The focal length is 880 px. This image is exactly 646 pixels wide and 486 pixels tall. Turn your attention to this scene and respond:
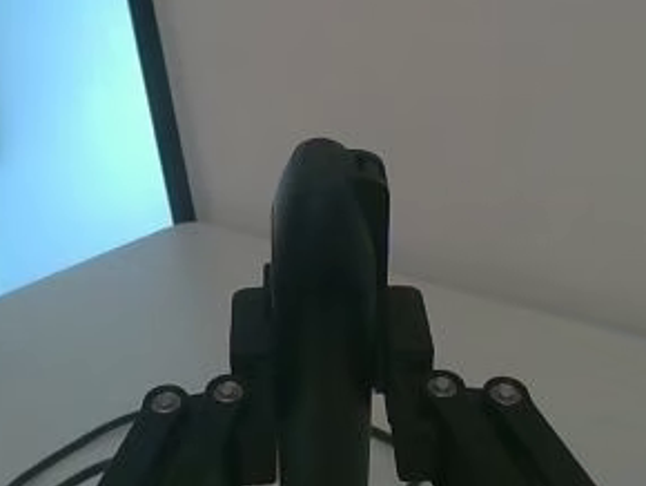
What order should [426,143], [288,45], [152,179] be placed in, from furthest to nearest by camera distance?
[152,179]
[288,45]
[426,143]

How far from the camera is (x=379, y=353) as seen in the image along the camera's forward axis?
16.5 cm

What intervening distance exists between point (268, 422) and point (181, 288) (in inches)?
21.33

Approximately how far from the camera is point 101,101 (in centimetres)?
100.5

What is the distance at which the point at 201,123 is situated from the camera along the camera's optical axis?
80.0 centimetres

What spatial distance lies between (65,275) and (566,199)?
1.414 ft

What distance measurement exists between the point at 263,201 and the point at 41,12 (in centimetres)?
48.1

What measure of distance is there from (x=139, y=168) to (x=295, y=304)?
854 mm

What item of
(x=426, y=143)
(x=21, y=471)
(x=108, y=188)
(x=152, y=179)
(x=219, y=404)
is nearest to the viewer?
(x=219, y=404)

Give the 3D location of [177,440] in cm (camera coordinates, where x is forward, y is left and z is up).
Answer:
(14.6, 2.4, -3.1)

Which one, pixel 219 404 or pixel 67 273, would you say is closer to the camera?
pixel 219 404

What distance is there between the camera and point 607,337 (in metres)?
0.53

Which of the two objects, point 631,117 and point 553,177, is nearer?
point 631,117

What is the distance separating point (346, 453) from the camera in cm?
16.4

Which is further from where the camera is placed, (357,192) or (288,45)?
(288,45)

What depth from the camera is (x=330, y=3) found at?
2.050 ft

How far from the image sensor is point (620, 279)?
1.745 ft

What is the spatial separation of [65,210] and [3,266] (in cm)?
31.4

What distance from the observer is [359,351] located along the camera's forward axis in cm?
16.1

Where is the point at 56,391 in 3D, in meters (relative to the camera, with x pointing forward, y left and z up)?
(0.565, 0.169, -0.093)

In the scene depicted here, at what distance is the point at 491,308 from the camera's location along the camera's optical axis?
0.58m

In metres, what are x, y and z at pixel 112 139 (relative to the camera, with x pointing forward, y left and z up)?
(1.015, 0.247, 0.121)
